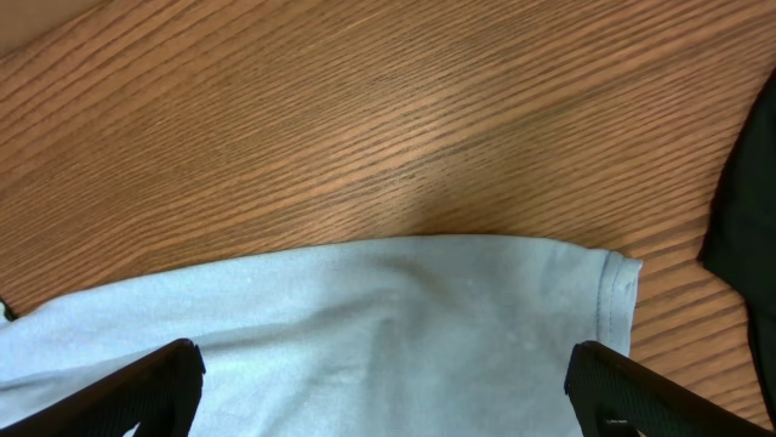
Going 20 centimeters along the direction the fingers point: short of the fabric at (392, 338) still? no
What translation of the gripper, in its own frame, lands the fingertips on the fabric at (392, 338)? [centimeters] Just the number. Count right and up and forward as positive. 0.4, -8.6, 10.5
